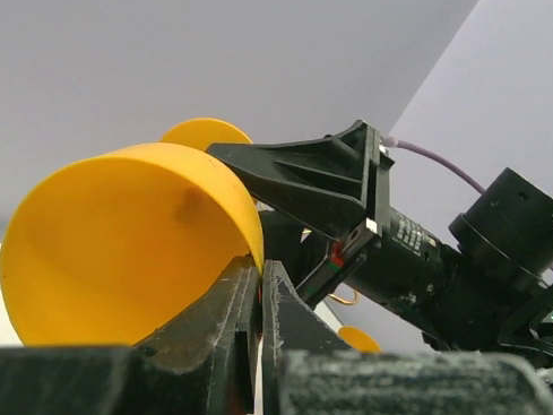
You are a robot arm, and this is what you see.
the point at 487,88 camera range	36.8 inches
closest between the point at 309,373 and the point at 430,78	the point at 309,373
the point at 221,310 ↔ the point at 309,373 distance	2.6 inches
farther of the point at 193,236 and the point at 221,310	the point at 193,236
